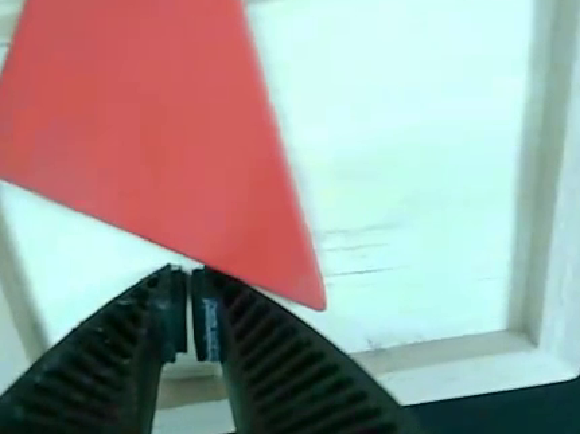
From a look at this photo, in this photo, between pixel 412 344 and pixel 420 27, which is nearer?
pixel 420 27

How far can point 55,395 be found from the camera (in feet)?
0.301

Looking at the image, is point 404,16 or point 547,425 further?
point 547,425

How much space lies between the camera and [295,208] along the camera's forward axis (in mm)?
135

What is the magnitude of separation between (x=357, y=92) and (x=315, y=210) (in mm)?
28

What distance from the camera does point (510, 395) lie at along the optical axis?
6.72 inches

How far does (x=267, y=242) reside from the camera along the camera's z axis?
13.8 centimetres

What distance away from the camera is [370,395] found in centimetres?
9.5

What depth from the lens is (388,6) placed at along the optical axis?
0.395 ft

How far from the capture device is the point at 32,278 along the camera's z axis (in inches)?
5.42

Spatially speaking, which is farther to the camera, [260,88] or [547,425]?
[547,425]

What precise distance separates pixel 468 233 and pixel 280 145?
0.167 ft

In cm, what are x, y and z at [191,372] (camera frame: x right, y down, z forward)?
(-2.5, 4.0, 15.5)

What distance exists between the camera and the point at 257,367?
0.101m

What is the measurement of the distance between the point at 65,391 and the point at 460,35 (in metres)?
0.099

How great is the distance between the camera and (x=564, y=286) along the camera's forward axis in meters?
0.154

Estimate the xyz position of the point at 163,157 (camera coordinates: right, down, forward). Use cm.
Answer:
(-2.6, -1.2, 12.5)

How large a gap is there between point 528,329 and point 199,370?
0.275ft

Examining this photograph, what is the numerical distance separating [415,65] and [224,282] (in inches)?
2.35

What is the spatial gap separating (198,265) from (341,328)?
40mm

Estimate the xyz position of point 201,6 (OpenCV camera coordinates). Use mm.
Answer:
(-17, -40, 113)
